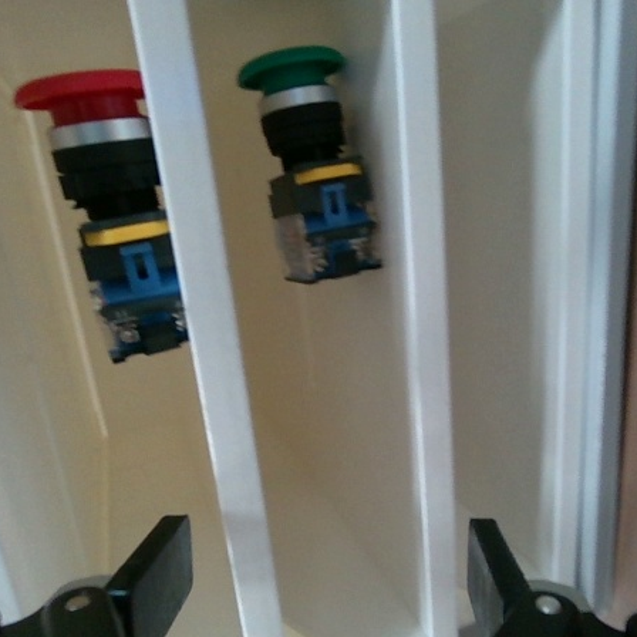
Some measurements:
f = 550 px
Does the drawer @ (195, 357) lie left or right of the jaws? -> Left
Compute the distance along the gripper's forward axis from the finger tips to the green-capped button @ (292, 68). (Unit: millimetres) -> 30 millimetres
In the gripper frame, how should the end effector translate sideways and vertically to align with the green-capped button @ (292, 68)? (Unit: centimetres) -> Left 1.3 centimetres; up 15.2 centimetres
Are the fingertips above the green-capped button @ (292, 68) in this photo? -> No
